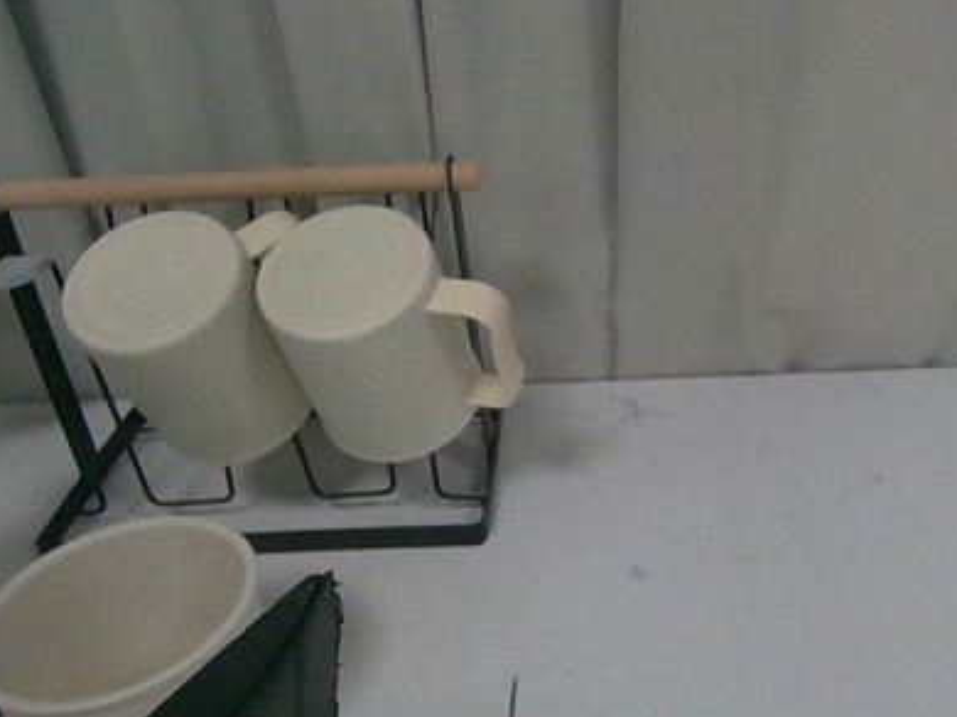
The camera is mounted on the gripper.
**Question:** The cup at (364, 313) — how wide is it in reality? Measure in cm. No need to be exact.
**Answer:** 8 cm, roughly.

**Question:** What size is the cup at (364, 313) along its longest edge? Measure in cm. No need to be exact.
**Answer:** 12 cm or so.

